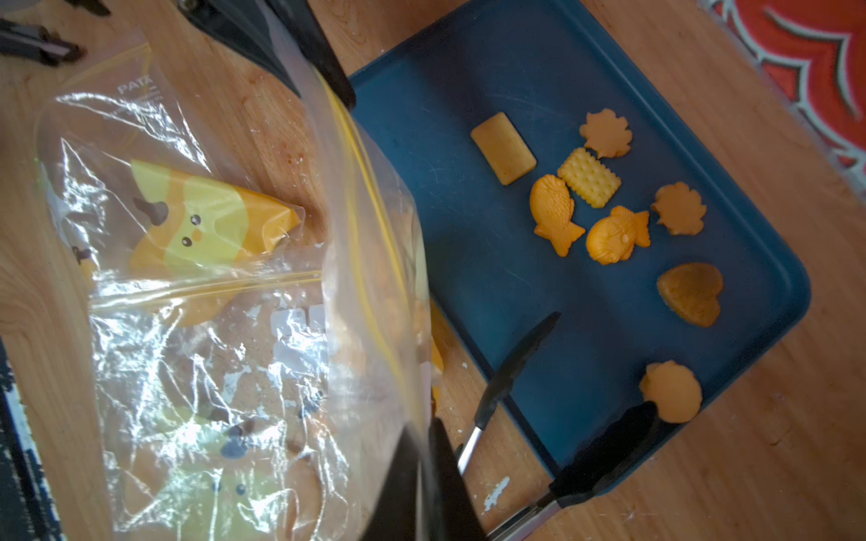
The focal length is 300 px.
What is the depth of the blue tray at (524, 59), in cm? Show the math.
Actual size ≈ 27.1 cm
Edge pixels: (437, 301), (691, 131)
Size in pixels = √((691 - 437)² + (301 - 131)²) = 306 px
Distance from the camera = focal length · actual size / size in pixels = 300 · 27.1 / 306 = 26.6 cm
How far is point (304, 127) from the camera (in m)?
0.284
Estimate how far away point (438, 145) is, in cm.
27.7
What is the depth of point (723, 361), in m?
0.249
